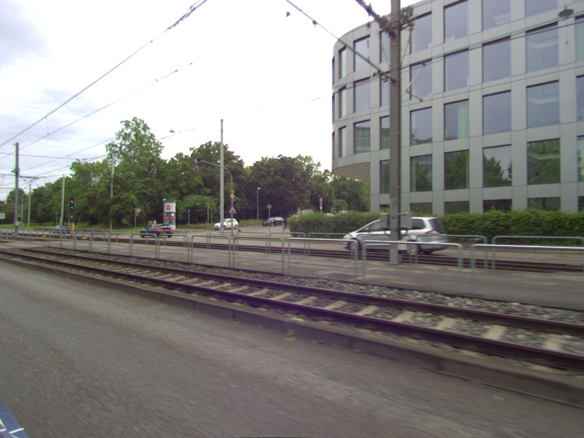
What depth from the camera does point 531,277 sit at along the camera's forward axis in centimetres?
806

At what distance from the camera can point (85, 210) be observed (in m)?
61.5

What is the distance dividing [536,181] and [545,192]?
0.92 m

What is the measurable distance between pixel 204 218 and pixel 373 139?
110 ft

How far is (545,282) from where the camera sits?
7.36 metres

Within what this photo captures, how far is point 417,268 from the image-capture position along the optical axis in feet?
32.0

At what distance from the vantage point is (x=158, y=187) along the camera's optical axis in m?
56.1

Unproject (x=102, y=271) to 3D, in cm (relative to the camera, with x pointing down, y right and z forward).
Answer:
(150, -563, 1056)

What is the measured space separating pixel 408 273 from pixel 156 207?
60.6 m

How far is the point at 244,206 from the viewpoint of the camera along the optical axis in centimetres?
6723

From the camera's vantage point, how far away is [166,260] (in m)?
12.8

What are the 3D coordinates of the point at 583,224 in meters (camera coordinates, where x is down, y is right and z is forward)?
(0.26, 14.00, 18.22)

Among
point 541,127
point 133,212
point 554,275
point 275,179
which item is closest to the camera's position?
point 554,275

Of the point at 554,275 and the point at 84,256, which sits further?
the point at 84,256

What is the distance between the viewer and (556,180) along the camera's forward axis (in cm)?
2306

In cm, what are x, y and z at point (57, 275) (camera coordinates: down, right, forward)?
(149, -636, 960)

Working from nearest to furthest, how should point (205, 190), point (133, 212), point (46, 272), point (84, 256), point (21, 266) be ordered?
point (46, 272)
point (21, 266)
point (84, 256)
point (133, 212)
point (205, 190)

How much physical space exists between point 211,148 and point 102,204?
19972mm

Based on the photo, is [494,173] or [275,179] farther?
[275,179]

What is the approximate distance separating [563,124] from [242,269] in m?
22.8

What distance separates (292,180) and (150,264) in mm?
59055

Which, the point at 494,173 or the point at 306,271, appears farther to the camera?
the point at 494,173

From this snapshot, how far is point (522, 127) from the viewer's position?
78.8 feet
